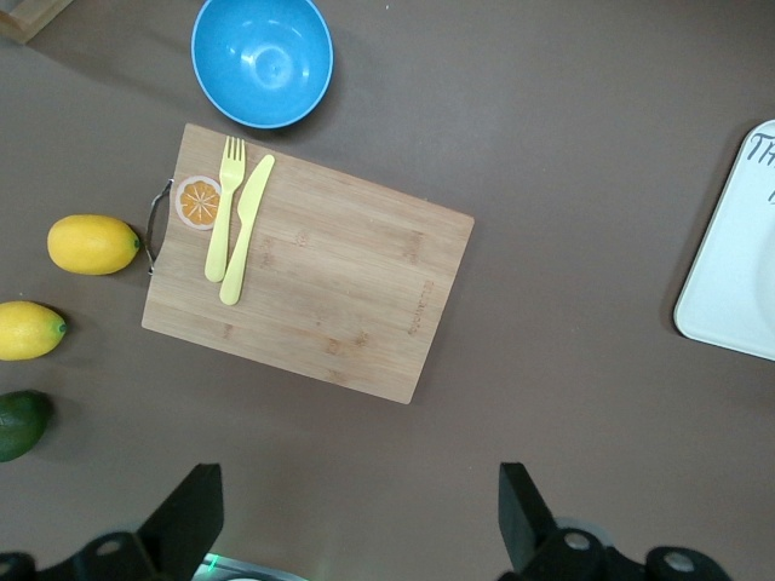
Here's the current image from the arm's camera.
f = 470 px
(1) In standard image coordinates, where y grows downward, which of the orange @ 197,196 or the green lime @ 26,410 has the larger y value?
(A) the green lime
(B) the orange
Solution: A
(2) If someone looked at this image through the back of the sheet, on which side of the green lime would they see the orange @ 197,196, left or right?
(A) right
(B) left
Solution: B
(3) Which side of the green lime would you tap to send it away from the middle of the picture, right or left?
(A) right
(B) left
Solution: A
